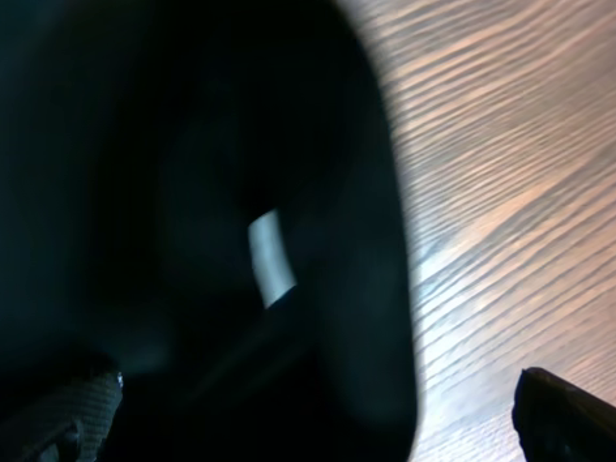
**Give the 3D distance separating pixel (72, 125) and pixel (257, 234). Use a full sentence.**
Pixel (72, 125) and pixel (257, 234) sit about 7.8 centimeters from each other.

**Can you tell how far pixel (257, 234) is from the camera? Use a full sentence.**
From where the picture was taken, pixel (257, 234) is about 17.6 centimeters away.

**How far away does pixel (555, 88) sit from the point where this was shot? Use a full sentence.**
Pixel (555, 88) sits 17.3 centimeters from the camera.

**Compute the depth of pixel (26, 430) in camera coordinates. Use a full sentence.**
The z-distance from the camera to pixel (26, 430) is 6.8 centimeters.

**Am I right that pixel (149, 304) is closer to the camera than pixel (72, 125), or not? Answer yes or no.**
No

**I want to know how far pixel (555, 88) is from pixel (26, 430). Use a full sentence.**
distance from pixel (555, 88) to pixel (26, 430) is roughly 20.3 centimeters

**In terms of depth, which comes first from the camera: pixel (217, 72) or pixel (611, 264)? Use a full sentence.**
Of pixel (217, 72) and pixel (611, 264), the camera is closer to pixel (217, 72).

